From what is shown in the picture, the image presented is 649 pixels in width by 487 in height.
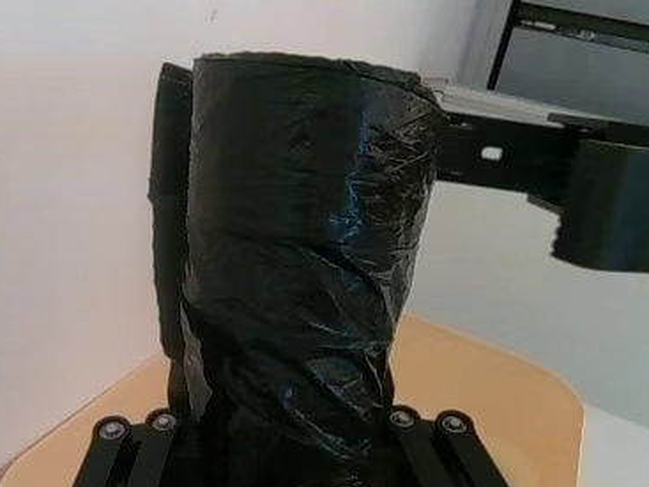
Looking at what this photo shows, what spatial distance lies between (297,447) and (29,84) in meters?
0.183

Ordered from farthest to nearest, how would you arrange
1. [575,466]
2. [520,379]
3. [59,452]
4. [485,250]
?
[485,250] → [520,379] → [575,466] → [59,452]

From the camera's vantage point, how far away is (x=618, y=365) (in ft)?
2.426

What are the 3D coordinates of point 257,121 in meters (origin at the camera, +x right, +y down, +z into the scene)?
(-0.012, -0.022, 0.125)

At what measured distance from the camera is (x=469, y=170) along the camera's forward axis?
186mm

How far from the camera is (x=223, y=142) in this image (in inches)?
5.09

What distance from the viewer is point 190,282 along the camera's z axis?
14.2cm

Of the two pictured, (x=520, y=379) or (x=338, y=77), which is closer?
(x=338, y=77)

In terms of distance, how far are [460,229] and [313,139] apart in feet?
2.221

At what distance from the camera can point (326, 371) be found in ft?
0.446

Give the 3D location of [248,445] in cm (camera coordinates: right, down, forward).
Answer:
(-1.5, 4.1, 13.8)

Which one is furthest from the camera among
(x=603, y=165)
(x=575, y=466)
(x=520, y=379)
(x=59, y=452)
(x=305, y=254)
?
(x=520, y=379)

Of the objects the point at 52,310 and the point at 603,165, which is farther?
the point at 52,310

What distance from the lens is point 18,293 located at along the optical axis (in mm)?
285

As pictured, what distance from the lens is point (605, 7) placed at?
0.977 m

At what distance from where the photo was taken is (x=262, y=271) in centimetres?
13.1

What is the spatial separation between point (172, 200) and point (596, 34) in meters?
0.957

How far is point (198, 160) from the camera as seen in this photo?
0.442ft

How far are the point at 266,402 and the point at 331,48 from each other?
1.450ft

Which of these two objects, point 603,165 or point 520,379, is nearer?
point 603,165

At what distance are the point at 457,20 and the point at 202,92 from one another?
2.816ft

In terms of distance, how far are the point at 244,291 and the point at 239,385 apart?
0.020 metres

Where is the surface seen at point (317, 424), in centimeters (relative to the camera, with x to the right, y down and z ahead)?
(-0.1, 3.6, 13.7)
